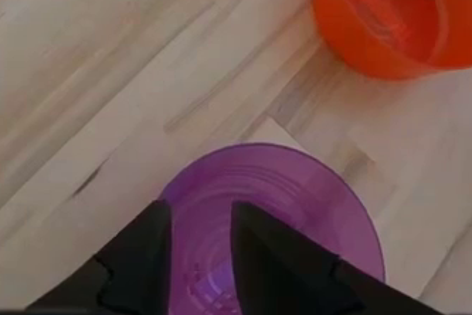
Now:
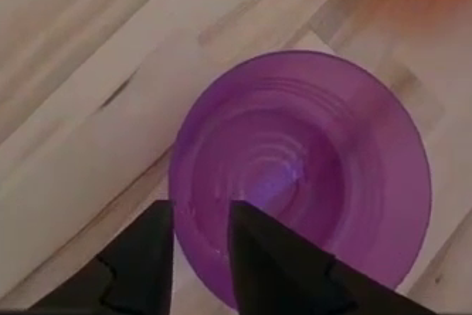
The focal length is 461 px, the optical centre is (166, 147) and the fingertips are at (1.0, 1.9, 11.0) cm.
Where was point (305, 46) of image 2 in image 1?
[264, 133]
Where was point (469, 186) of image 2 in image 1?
[425, 260]
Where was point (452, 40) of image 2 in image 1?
[399, 122]
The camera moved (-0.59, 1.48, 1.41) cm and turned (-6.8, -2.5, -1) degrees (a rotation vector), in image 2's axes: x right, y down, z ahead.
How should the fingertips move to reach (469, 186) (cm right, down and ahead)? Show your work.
In image 1: (425, 260)
Lens distortion: small, but the shift is too small to rely on once the turn is undone
Depth: about 25.6 cm
Right of the camera: about 17.1 cm
Down from the camera: about 2.2 cm
Offset = (right, down, depth) - fingertips = (17.1, 2.2, 25.6) - (1.0, 1.9, 11.0) = (16.1, 0.3, 14.6) cm
If I closed now, would that point be between the fingertips? no
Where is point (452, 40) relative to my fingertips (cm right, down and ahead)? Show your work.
In image 1: (399, 122)
Lens distortion: small
Without the rotation = (399, 122) rotated by (6.8, 2.5, 1) degrees = (429, 70)
Shift in y = 70 - 40 = 30 px
Pixels from centre = 70 - 147 = -77 px
Depth = (focal length * move down - pixels from centre * move ahead) / shift = (461 * 1.48 - (-77) * 1.41) / 30 = (682.28 - (-108.57)) / 30 = 790.85 / 30 = 26.4 cm
Right of the camera: about 16.6 cm
Down from the camera: about -6.2 cm
Offset = (right, down, depth) - fingertips = (16.6, -6.2, 26.4) - (1.0, 1.9, 11.0) = (15.6, -8.1, 15.4) cm
If I closed now, would that point be between the fingertips? no
